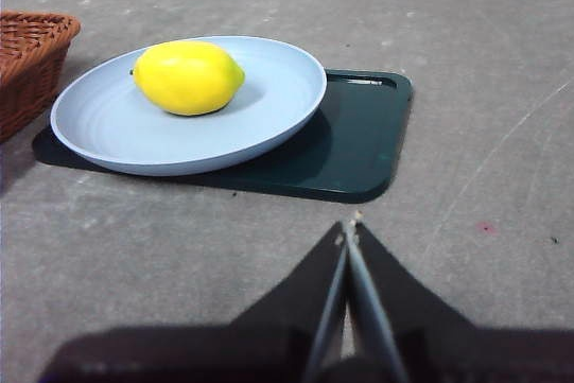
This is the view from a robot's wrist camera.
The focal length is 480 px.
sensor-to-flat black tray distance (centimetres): 34
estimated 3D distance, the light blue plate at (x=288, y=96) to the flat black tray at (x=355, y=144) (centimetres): 8
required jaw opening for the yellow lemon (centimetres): 6
